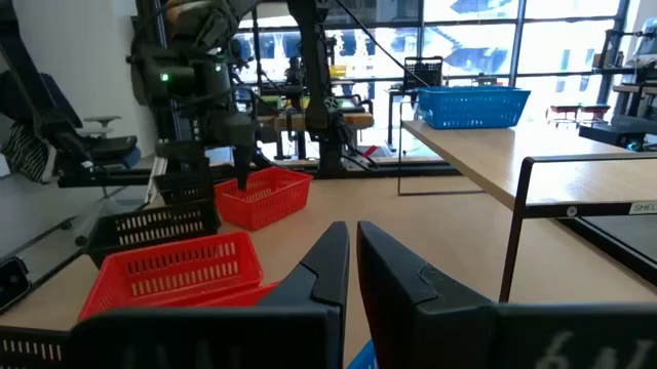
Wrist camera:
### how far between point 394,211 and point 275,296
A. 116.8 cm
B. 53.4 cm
B

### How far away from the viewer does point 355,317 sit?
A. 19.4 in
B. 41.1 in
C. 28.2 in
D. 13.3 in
D

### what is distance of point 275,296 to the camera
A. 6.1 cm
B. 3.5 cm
A

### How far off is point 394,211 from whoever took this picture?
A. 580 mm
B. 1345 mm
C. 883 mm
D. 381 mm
A

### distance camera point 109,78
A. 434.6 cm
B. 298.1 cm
B

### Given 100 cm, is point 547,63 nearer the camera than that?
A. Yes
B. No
B

